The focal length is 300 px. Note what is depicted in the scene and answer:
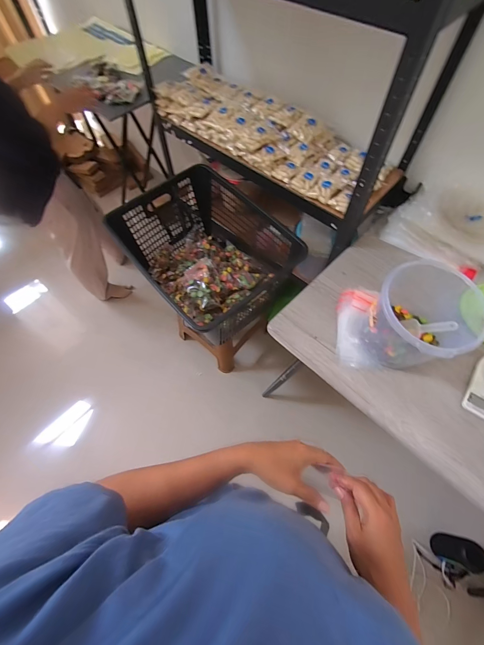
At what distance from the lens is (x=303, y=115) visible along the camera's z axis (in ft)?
3.060

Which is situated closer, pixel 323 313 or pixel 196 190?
pixel 323 313

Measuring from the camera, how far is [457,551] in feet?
3.333

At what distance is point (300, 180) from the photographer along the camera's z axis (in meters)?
0.895

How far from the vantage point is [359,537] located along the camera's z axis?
361mm

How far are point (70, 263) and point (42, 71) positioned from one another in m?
0.717

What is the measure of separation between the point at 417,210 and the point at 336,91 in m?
0.565

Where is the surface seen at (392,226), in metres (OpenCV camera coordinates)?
(0.455, -0.290, 0.900)

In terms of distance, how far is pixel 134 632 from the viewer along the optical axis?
16.1 centimetres

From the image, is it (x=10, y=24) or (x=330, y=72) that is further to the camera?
(x=10, y=24)

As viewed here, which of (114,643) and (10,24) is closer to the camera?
(114,643)

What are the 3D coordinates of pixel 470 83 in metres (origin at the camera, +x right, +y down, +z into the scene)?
(0.588, -0.615, 0.768)

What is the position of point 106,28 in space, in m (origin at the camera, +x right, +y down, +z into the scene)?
(-0.628, -1.366, 1.383)

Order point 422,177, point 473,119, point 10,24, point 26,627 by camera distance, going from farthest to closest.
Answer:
point 10,24 > point 422,177 > point 473,119 > point 26,627

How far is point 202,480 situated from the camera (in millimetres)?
382

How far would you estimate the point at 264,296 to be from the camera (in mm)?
926

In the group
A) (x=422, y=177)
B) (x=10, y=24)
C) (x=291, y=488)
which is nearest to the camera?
(x=291, y=488)

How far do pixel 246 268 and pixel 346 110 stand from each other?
665 mm

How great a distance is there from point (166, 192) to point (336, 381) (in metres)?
0.868

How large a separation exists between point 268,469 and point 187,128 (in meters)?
1.120

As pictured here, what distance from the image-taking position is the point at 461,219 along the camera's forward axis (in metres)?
0.817

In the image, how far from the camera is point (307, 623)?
0.200 m

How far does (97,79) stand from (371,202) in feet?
3.670
